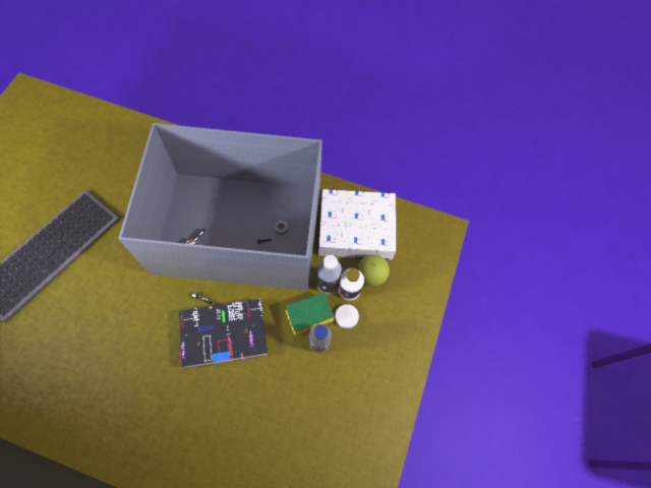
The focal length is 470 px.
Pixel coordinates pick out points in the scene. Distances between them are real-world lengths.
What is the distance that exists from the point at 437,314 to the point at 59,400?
0.904m

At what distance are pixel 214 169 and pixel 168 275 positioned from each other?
1.000 feet

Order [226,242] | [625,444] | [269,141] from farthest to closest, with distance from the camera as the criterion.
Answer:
1. [625,444]
2. [226,242]
3. [269,141]

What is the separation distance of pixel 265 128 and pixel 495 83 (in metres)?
1.240

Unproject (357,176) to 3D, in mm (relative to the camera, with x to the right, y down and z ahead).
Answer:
(152, -322, 2257)

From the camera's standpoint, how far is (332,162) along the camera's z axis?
2283 mm

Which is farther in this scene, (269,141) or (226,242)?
(226,242)

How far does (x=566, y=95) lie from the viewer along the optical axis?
2501mm

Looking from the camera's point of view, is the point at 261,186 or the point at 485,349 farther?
the point at 485,349

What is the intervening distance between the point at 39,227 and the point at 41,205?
2.49 inches

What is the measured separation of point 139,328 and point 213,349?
0.636ft

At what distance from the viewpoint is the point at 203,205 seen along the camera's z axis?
127.5 centimetres

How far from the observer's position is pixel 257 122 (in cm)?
236.0

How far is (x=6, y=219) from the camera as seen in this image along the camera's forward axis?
124.2 centimetres

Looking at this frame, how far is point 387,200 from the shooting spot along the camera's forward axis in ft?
4.057

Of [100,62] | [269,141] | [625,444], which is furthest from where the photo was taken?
[100,62]

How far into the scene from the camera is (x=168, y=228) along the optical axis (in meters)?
1.245

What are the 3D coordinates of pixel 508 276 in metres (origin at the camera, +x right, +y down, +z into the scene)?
(0.801, 0.141, 2.082)

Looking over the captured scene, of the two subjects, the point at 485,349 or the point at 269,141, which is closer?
the point at 269,141

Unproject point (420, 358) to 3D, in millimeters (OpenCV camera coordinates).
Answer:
(228, 274, 1137)

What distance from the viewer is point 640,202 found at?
2255 mm

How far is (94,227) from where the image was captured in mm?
1224

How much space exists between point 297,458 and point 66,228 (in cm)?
81.1
